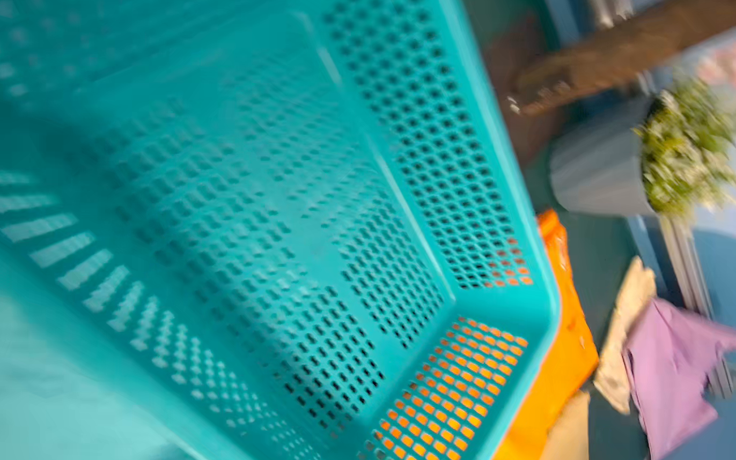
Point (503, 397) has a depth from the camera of 262 mm.
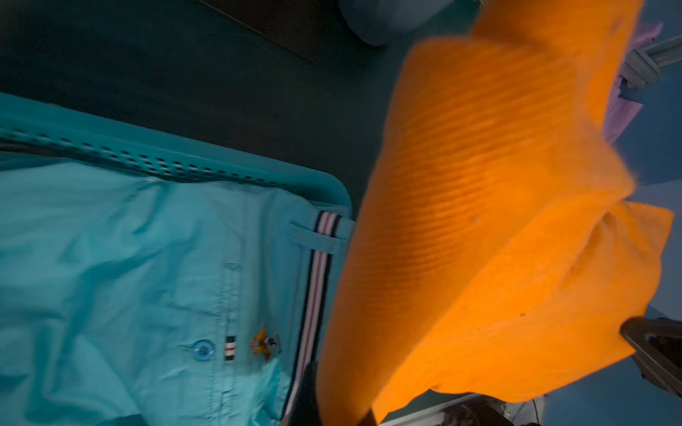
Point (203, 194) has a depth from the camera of 197 mm.
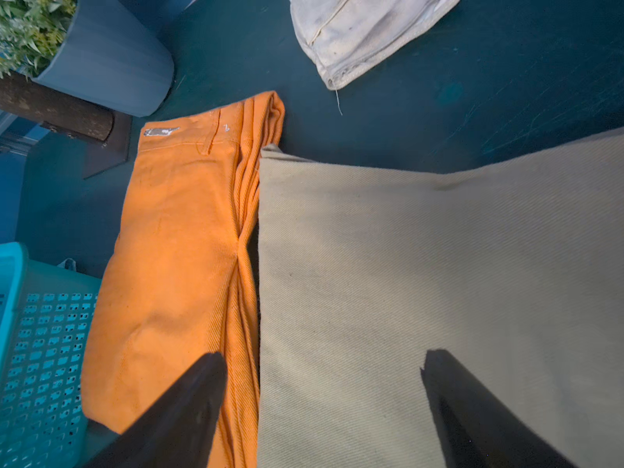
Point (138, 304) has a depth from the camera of 285 mm.
